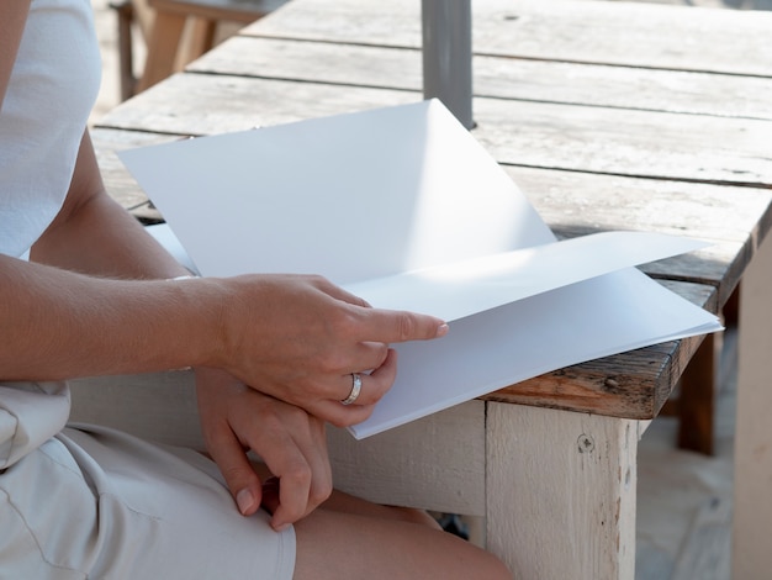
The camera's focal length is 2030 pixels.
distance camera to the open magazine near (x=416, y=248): 1.4 meters.
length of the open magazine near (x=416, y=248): 0.4 meters.
